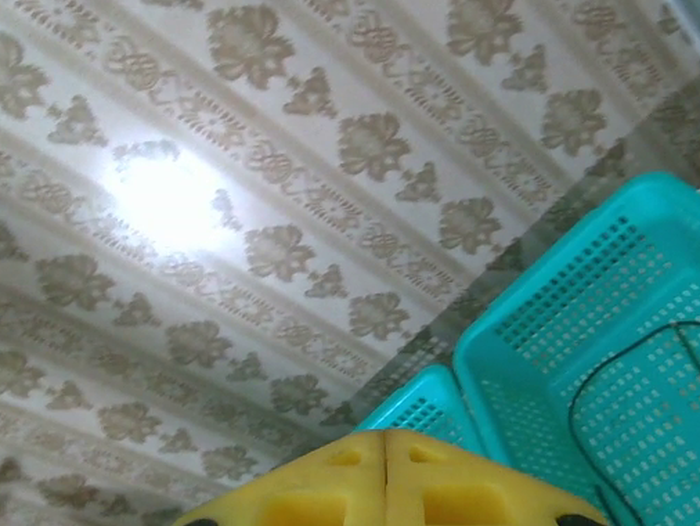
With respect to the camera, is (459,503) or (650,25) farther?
(650,25)

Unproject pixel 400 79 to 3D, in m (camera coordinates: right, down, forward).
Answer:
(0.044, -0.159, 0.463)

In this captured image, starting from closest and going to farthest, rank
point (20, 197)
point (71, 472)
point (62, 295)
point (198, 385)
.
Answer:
point (20, 197) → point (62, 295) → point (198, 385) → point (71, 472)

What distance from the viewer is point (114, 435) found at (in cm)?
64.2

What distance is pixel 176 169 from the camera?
1.586 ft

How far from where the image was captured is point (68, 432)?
631 mm

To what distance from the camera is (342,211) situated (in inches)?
20.66

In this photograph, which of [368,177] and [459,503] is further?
[368,177]

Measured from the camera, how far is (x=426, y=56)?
1.492ft

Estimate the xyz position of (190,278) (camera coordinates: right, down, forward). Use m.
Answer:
(-0.157, 0.016, 0.543)

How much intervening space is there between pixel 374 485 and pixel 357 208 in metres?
0.460

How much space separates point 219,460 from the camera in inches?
27.00

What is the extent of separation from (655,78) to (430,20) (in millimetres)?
228

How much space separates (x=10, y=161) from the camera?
46.2 centimetres

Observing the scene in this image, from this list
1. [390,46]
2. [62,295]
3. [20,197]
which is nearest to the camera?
[390,46]

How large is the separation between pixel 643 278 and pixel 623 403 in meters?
0.121

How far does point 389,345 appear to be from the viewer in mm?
621

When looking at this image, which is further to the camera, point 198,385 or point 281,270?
point 198,385

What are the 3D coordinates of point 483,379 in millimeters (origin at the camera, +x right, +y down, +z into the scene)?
(128, 112, 515)

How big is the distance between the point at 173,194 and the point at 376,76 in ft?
0.688

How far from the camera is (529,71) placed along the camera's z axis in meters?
0.472

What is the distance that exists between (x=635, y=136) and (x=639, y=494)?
0.332 meters

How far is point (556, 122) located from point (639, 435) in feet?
0.960
